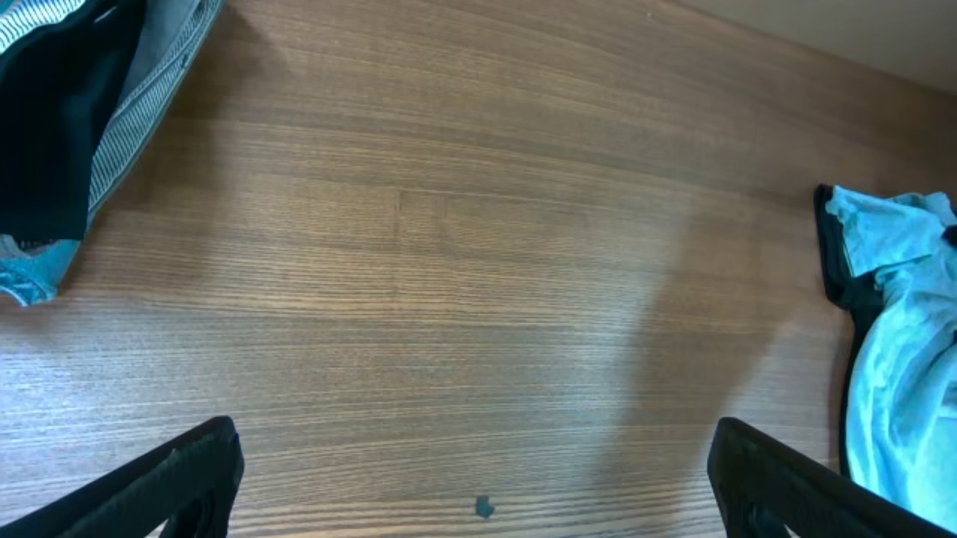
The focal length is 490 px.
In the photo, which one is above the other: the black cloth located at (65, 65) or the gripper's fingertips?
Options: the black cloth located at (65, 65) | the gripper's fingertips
the black cloth located at (65, 65)

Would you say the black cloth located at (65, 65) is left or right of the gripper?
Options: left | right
left

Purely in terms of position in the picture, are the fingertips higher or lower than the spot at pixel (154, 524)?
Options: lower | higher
higher

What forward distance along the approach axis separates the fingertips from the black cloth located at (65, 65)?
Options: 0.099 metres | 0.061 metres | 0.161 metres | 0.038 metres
0.161 metres

